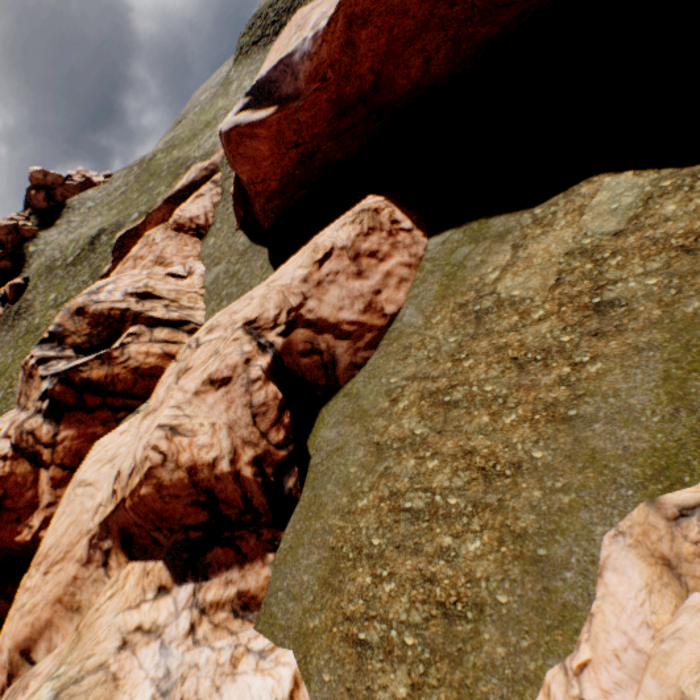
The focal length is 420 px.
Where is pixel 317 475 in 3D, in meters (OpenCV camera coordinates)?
(-1.01, 3.76, 12.43)

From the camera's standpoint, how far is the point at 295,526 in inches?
462

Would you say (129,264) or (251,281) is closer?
(251,281)

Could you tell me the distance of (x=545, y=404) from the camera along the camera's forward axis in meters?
9.86

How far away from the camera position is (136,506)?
1226 centimetres

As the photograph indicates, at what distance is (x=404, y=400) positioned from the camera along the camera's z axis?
12.4m

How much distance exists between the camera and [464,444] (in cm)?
1045

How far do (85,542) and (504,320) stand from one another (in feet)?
51.1

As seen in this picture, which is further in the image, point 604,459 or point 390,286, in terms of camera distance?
point 390,286

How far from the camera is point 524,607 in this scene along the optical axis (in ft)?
26.0

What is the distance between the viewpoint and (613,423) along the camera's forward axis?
881cm

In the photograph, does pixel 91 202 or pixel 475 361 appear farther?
pixel 91 202

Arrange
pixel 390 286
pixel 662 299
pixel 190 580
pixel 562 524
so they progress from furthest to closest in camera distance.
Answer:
pixel 390 286
pixel 190 580
pixel 662 299
pixel 562 524

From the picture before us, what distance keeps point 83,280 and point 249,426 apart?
44.8 metres

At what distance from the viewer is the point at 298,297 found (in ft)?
49.5

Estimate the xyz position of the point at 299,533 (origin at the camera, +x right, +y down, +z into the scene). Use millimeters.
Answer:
(-1419, 5120, 11540)

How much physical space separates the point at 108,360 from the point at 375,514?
1690 centimetres

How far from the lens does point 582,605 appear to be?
7.49m

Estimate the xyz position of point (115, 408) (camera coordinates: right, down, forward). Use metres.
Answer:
(-11.66, 2.91, 20.31)

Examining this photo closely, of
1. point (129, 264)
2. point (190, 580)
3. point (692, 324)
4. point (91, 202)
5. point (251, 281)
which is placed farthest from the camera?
point (91, 202)

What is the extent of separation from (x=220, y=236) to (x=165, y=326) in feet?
33.4

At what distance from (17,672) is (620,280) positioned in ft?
75.9

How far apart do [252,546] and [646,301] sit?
11.6m
